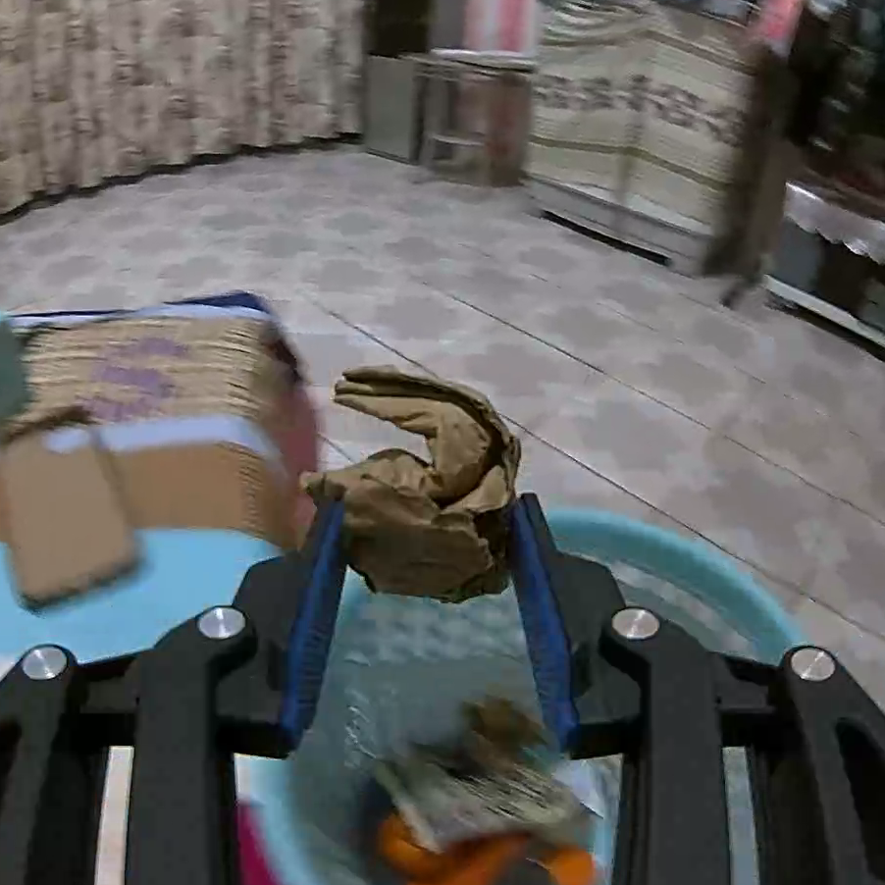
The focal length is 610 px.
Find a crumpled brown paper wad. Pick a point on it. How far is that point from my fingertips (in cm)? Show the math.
Where the fingertips would meet: pixel (430, 520), depth ≈ 12.9 cm
Crumpled brown paper wad: pixel (427, 495), depth ≈ 11.2 cm
Ahead = object depth - fingertip depth = 11.2 - 12.9 = -1.7 cm
Right of the fingertips ≈ -0.1 cm
Down from the fingertips ≈ -1.0 cm
Distance = √(ahead² + right² + down²) = √((-1.7)² + (-0.1)² + (-1.0)²) = 2.0 cm
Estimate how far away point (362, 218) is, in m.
2.082
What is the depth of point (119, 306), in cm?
146.1
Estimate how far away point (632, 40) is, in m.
1.661
